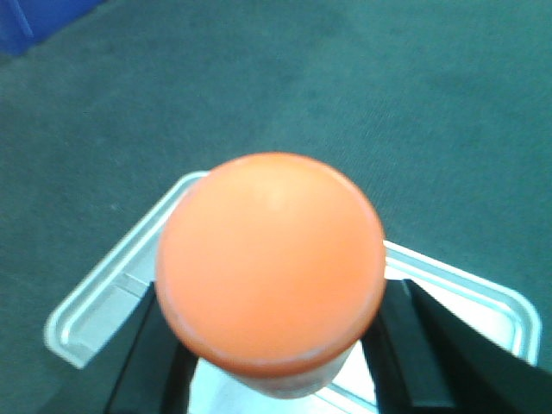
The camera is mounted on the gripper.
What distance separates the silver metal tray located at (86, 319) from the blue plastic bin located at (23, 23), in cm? 33.6 cm
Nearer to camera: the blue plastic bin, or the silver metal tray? The silver metal tray
